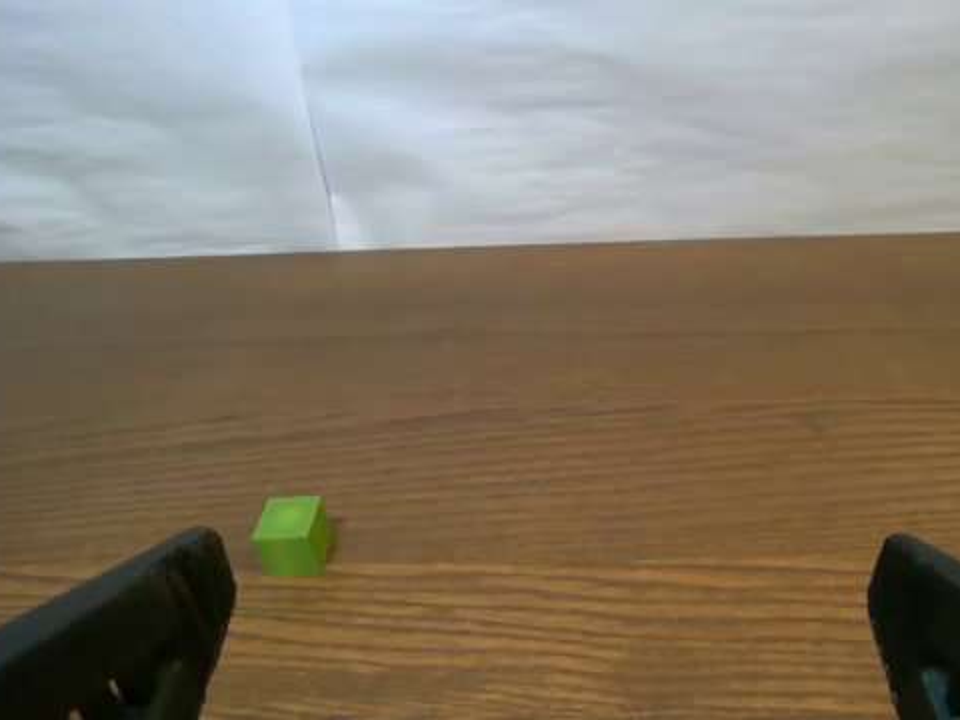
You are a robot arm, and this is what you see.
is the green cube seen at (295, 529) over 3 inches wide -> No.
